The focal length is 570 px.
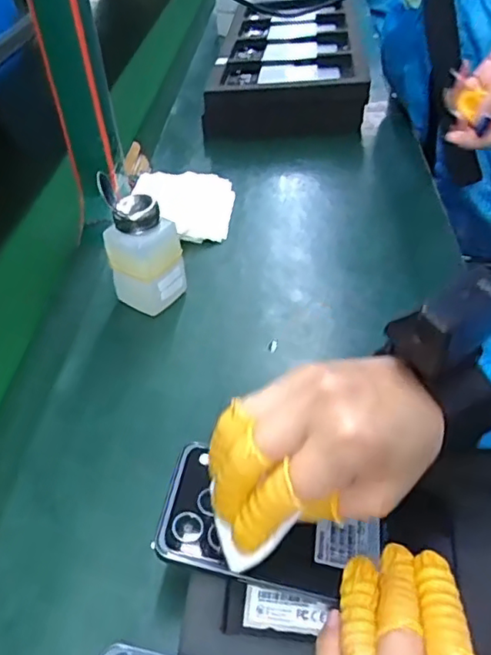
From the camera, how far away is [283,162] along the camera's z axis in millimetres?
726

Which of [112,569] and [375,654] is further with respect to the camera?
[112,569]

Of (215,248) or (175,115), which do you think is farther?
(175,115)

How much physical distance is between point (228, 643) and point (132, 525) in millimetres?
106

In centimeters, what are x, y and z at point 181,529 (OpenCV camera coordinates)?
(-3.6, 11.1, 32.3)

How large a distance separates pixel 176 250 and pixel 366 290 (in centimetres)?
17.4

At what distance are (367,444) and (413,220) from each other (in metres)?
0.410

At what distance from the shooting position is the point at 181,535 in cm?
32.0

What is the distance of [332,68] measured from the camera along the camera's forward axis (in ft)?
2.607

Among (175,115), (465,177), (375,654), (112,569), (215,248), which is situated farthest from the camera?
(175,115)

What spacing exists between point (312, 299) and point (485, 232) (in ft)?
1.091

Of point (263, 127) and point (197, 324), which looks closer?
point (197, 324)

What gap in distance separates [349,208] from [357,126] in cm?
17.8

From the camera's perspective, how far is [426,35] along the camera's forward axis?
62.3 cm

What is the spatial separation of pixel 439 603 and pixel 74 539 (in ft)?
0.703

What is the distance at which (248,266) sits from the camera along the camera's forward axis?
0.565 metres

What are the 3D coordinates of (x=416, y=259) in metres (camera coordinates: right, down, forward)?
(0.158, -0.064, 0.548)

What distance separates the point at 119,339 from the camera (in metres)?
0.495

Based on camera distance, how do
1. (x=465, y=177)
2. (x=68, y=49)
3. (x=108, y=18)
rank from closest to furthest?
(x=68, y=49), (x=465, y=177), (x=108, y=18)

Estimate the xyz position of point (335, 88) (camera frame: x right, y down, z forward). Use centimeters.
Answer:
(11.4, -30.8, 73.7)

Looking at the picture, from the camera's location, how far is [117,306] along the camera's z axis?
1.742ft

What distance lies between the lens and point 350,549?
1.075 feet

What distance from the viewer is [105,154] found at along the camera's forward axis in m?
0.581
